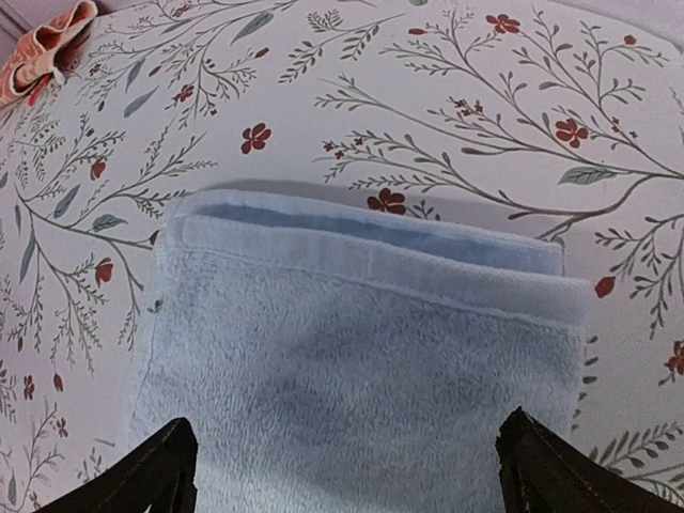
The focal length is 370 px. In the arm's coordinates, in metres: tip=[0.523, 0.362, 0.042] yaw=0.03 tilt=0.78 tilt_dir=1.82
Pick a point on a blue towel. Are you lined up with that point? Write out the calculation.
Blue towel: pixel (345, 352)
Going straight down, the gripper lands at: (364, 426)
Error right in the picture ≈ -0.005 m
Error up in the picture ≈ 0.026 m
Picture right, in the arm's axes = (cos(yaw), sin(yaw)) = (cos(0.03), sin(0.03)) = (1.000, 0.030)
Picture up, in the arm's axes = (-sin(yaw), cos(yaw)) = (-0.030, 1.000)
Move = error right * picture right + error up * picture up = -0.005 * (1.000, 0.030) + 0.026 * (-0.030, 1.000) = (-0.006, 0.026) m
New position = tip + move = (0.523, 0.362) + (-0.006, 0.026) = (0.517, 0.388) m
Distance to move = sqrt((-0.006)^2 + 0.026^2) = 0.027 m
Lined up (within 0.02 m)? 0.027 >= 0.02, so no
